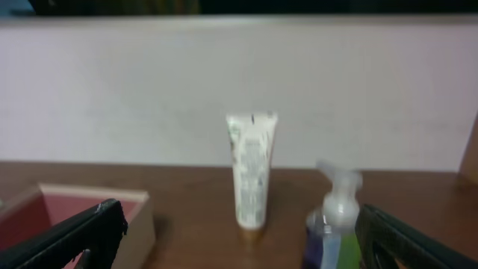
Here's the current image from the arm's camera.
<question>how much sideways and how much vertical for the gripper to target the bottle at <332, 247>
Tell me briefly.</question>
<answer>11.4 centimetres right and 17.4 centimetres down should do it.</answer>
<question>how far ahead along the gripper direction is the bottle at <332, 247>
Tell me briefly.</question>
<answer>13.5 centimetres along the approach axis.</answer>
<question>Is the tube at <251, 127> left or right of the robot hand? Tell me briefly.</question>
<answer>Confirmed: right.</answer>
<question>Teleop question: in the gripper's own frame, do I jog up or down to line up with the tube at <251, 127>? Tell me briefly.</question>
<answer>Move the gripper down.</answer>
